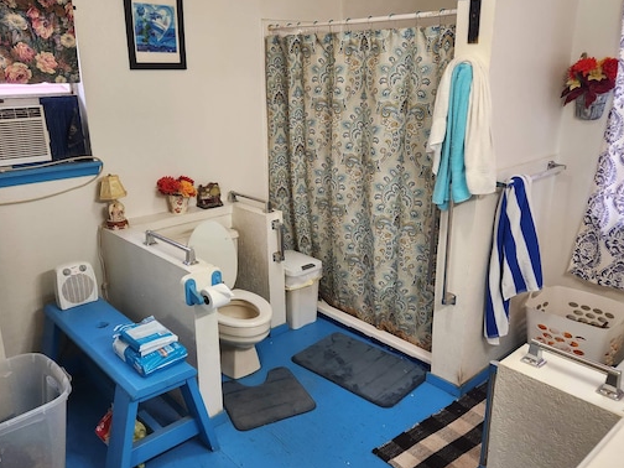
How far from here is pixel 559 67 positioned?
8.36ft

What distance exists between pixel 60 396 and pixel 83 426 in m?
0.52

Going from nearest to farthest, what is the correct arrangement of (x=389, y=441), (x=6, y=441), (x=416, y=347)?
(x=6, y=441) < (x=389, y=441) < (x=416, y=347)

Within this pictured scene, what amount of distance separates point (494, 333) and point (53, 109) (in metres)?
2.40

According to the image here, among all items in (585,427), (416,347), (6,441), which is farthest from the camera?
(416,347)

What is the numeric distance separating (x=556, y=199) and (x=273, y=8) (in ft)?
6.59

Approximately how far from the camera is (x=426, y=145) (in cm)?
246

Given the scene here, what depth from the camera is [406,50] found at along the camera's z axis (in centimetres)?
247

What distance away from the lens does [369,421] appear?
238cm

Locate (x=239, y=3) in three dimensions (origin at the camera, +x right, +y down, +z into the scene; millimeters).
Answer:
(-428, -1359, 2957)

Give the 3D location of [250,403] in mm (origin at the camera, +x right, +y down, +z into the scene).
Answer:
(-301, 823, 2484)

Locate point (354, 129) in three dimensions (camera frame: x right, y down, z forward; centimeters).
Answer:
(23, -58, 282)

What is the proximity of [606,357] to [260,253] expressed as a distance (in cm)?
183

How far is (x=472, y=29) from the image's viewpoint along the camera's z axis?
2094 millimetres

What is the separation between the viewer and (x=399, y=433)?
2.30 meters

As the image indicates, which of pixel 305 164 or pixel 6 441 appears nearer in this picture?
pixel 6 441

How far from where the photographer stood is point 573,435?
4.48 feet

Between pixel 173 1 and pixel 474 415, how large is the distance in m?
2.58

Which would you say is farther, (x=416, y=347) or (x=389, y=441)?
(x=416, y=347)

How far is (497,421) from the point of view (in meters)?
1.53

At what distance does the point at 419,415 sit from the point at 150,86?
215cm

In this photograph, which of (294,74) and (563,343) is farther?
(294,74)

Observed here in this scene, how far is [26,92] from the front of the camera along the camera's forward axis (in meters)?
2.41
